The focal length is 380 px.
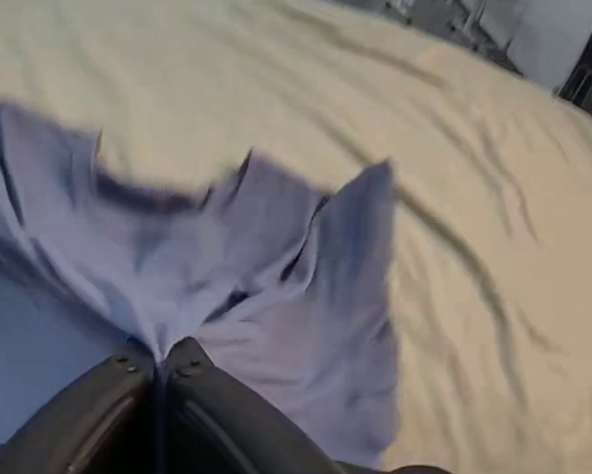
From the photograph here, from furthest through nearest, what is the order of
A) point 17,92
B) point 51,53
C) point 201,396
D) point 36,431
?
point 51,53 → point 17,92 → point 201,396 → point 36,431

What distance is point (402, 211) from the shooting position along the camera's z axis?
389 millimetres

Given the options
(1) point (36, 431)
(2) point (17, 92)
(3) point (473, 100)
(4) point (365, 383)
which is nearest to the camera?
(1) point (36, 431)

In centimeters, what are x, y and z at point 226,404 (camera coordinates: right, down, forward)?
(-1.3, 3.7, 7.7)

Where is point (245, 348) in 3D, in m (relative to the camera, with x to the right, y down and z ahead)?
(-0.029, 0.071, 0.233)

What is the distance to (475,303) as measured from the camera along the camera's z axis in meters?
0.343

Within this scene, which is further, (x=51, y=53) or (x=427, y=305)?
(x=51, y=53)

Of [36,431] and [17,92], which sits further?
[17,92]

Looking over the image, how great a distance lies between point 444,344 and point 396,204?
6.05 inches

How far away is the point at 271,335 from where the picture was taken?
0.807 ft

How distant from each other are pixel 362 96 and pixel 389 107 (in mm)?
44

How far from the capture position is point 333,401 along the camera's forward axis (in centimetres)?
23.2

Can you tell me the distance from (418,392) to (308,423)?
3.78 inches

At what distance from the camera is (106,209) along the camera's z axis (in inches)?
9.92

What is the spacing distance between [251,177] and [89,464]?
283mm

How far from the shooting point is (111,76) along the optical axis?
37.9 centimetres

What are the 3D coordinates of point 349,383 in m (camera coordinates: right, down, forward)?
(0.040, 0.097, 0.245)

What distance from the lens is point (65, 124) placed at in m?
0.308

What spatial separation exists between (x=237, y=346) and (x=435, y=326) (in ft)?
0.561

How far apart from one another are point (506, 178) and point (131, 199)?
52.2cm

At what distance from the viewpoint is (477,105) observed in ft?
2.237

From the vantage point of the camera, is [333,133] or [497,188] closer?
[333,133]

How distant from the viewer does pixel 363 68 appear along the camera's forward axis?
23.70 inches
